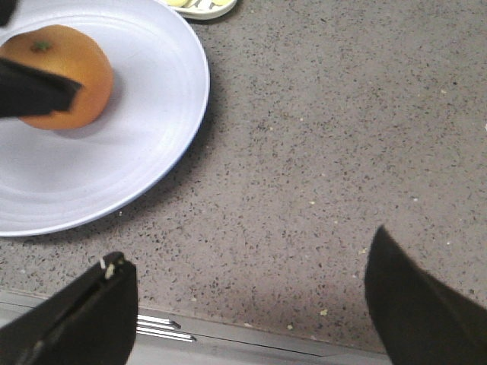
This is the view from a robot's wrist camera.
- What's the horizontal offset of the plate located at (x=65, y=179) from the tool tip in this view? No need to be exact.
- Left: 13 cm.
- How far past the fingertips, in the pointing direction, is the plate located at (x=65, y=179)? No need to be exact.
- About 15 cm.
